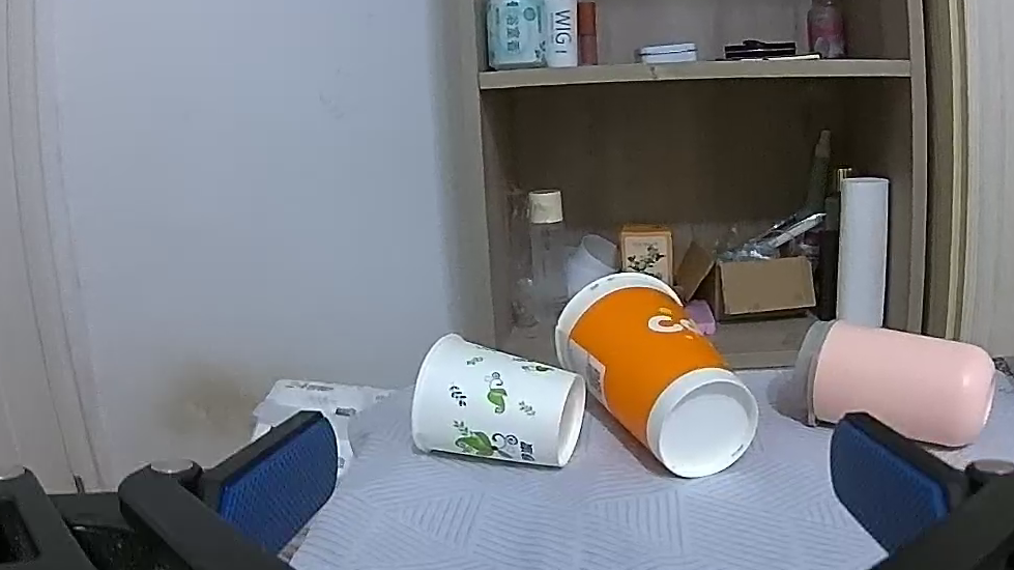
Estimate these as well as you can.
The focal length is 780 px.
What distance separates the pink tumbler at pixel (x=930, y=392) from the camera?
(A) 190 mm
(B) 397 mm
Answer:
(B) 397 mm
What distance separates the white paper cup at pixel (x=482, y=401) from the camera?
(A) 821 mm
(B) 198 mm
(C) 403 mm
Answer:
(C) 403 mm
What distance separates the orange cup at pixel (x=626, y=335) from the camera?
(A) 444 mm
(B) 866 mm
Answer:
(A) 444 mm
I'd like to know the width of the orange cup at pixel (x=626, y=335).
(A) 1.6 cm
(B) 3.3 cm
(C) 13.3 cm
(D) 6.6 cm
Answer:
(D) 6.6 cm
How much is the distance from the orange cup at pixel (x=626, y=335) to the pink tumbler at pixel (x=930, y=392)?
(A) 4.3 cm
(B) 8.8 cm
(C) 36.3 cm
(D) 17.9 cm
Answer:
(D) 17.9 cm
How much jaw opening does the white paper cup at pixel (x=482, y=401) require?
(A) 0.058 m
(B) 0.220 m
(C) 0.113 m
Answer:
(A) 0.058 m
